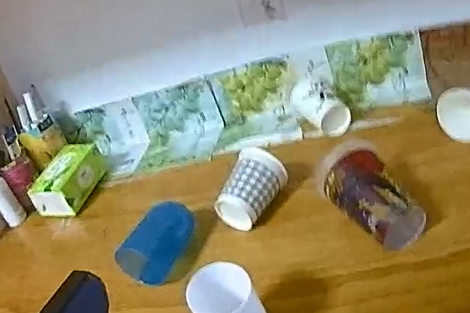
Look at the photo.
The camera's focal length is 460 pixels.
Prompt: Is the 2.5cm opening of the gripper wide enough for the printed cup seen at <254, 183>? Return a boolean.
Response: false

Prompt: To place the white bowl-like cup seen at <221, 295> at the printed cup seen at <254, 183>, would a person move it down or up in the picture?
Response: up

